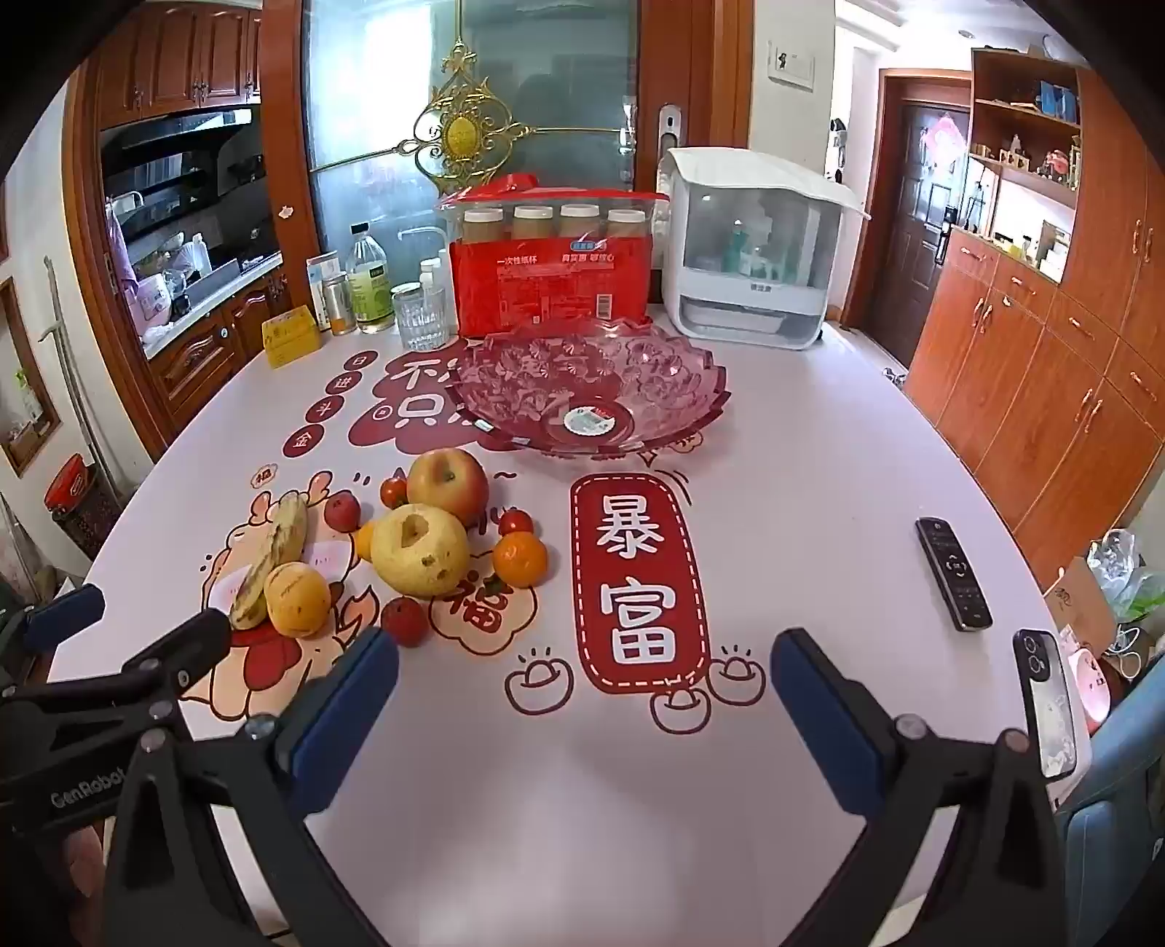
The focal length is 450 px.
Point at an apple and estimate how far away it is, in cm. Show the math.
Pixel: (446, 478)
Opposite edges: (411, 466), (487, 498)
Size in the image = sqrt((487 - 411)^2 + (498 - 466)^2) = 82 px
Physical size: about 6.6 cm
Distance from the camera = focal length * physical size / size in the image = 450 * 6.6 / 82 = 36.2 cm
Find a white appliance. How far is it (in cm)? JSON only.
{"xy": [754, 228], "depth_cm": 51.7}
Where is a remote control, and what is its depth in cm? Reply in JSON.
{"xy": [960, 590], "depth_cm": 28.9}
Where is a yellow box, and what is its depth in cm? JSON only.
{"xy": [289, 336], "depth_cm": 60.4}
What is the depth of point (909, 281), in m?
2.070
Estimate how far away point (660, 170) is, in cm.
55.2
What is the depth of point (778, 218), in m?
0.500
